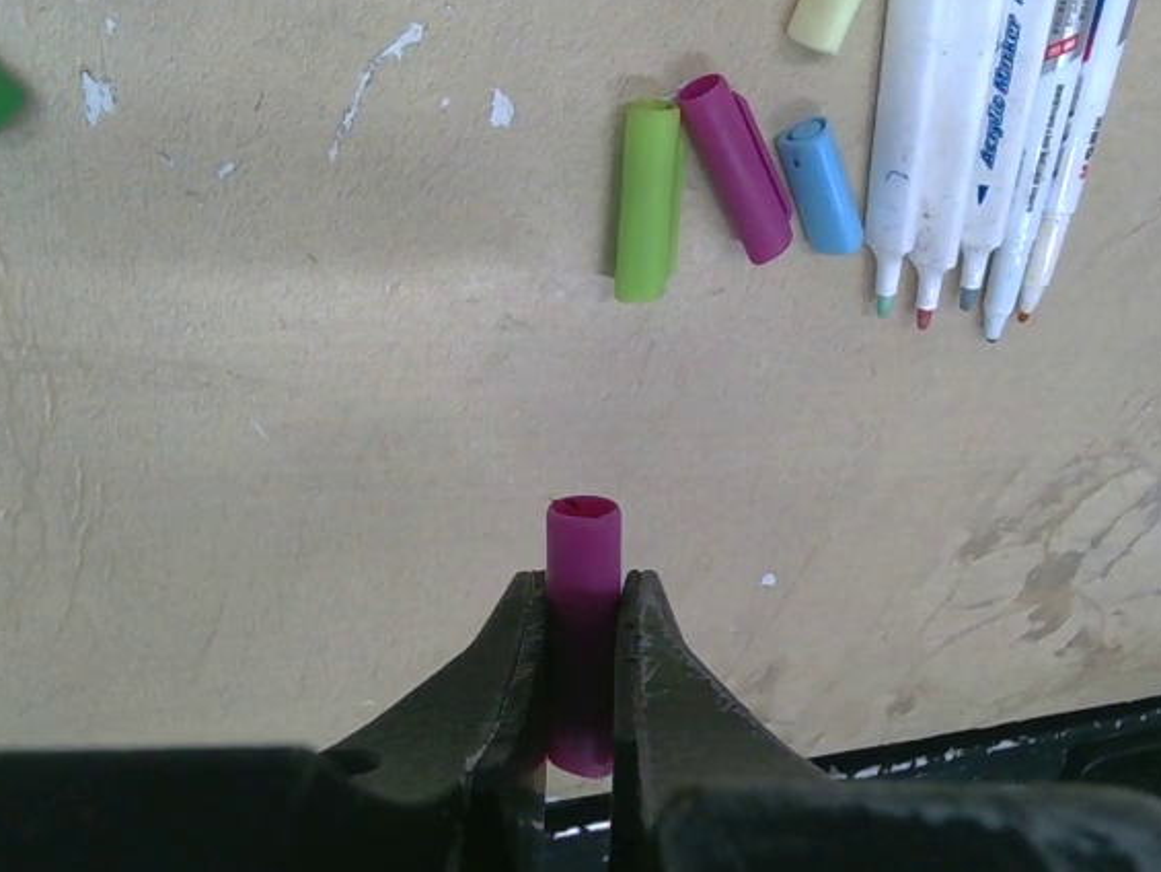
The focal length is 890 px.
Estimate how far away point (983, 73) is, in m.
0.19
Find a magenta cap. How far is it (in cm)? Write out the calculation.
Location: (730, 144)
Edge pixels: (700, 78), (781, 254)
Apparent span = √((781 - 700)² + (254 - 78)²) = 194 px
Actual span ≈ 4.2 cm
Depth = focal length × actual span / apparent span = 890 × 4.2 / 194 = 19.3 cm
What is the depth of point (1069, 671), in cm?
37.1
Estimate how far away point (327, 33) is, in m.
0.16
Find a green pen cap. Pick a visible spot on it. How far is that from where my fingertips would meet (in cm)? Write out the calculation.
Where the fingertips would meet: pixel (599, 587), depth ≈ 14.8 cm
Green pen cap: pixel (652, 161), depth ≈ 18.2 cm
Ahead = object depth - fingertip depth = 18.2 - 14.8 = 3.4 cm
Right of the fingertips ≈ 0.9 cm
Down from the fingertips ≈ -8.2 cm
Straight-line distance = √(ahead² + right² + down²) = √(3.4² + 0.9² + (-8.2)²) = 8.9 cm
